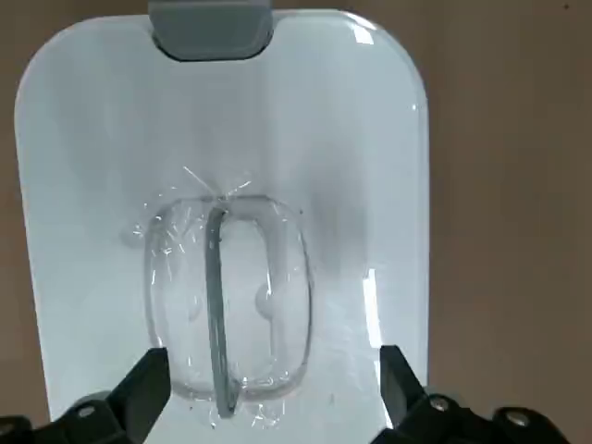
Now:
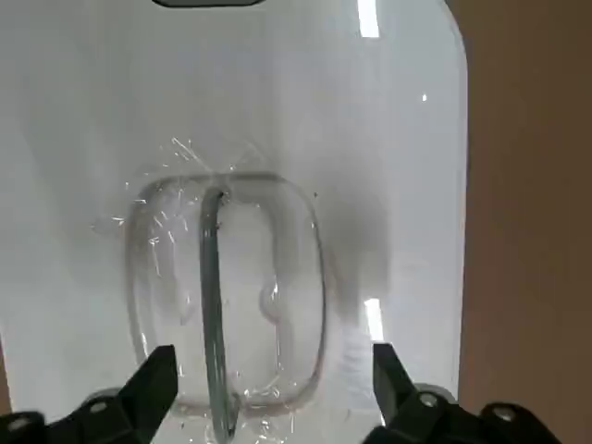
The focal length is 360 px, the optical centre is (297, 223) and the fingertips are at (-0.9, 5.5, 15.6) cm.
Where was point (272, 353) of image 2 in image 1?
[267, 345]
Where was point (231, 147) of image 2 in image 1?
[231, 174]
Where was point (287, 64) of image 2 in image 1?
[277, 106]
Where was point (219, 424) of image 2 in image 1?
[222, 403]
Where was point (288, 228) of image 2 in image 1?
[278, 240]
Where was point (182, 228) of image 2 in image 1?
[191, 241]
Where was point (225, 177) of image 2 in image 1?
[226, 198]
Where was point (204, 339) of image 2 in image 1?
[209, 334]
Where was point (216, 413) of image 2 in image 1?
[219, 395]
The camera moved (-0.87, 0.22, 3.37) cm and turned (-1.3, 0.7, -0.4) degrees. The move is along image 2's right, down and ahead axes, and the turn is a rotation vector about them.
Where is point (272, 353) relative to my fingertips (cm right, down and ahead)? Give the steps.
In image 1: (267, 345)
Lens distortion: small
Without the rotation = (267, 345) rotated by (1.3, -0.7, 0.4) degrees = (262, 336)
Parallax in y = 336 - 353 = -17 px
Pixels from centre = 336 - 223 = 113 px
Depth = (focal length * move down - pixels from centre * move ahead) / parallax = (360 * 0.22 - 113 * 3.37) / (-17) = (79.2 - 380.81) / (-17) = -301.61 / (-17) = 17.7 cm
Right of the camera = (x - centre x) * depth / focal length = (272 - 297) * 17.7 / 360 = -1.2 cm
Down from the camera = (y - centre y) * depth / focal length = (353 - 223) * 17.7 / 360 = 6.4 cm
From the fingertips = (right, down, depth) - fingertips = (-1.2, 6.4, 17.7) - (-0.9, 5.5, 15.6) = (-0.3, 0.9, 2.1) cm
Between the fingers? no
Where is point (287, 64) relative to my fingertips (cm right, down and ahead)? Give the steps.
In image 1: (277, 106)
Lens distortion: small
Without the rotation = (277, 106) rotated by (1.3, -0.7, 0.4) degrees = (273, 97)
Parallax in y = 97 - 64 = 33 px
Pixels from centre = 97 - 223 = -126 px
Depth = (focal length * move down - pixels from centre * move ahead) / parallax = (360 * 0.22 - (-126) * 3.37) / 33 = (79.2 - (-424.62)) / 33 = 503.82 / 33 = 15.3 cm
Right of the camera = (x - centre x) * depth / focal length = (287 - 297) * 15.3 / 360 = -0.4 cm
Down from the camera = (y - centre y) * depth / focal length = (64 - 223) * 15.3 / 360 = -6.8 cm
From the fingertips = (right, down, depth) - fingertips = (-0.4, -6.8, 15.3) - (-0.9, 5.5, 15.6) = (0.5, -12.3, -0.3) cm
Between the fingers? no
